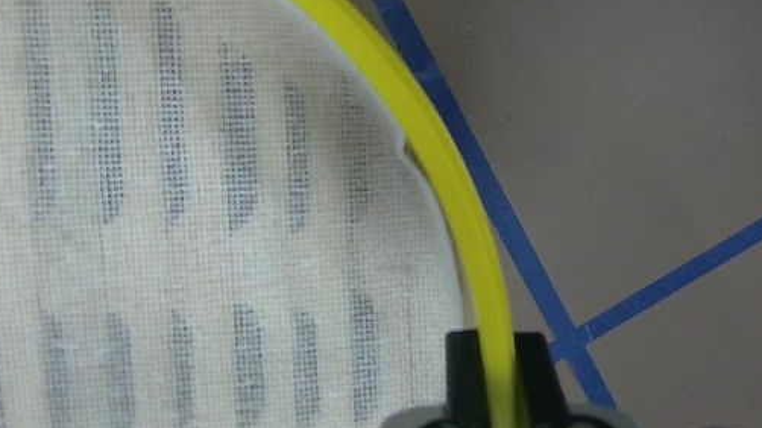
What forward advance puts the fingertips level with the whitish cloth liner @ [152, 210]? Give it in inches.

0.5

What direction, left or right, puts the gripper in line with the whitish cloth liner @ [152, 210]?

left

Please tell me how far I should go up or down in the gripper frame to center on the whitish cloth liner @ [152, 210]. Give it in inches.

1.4 up

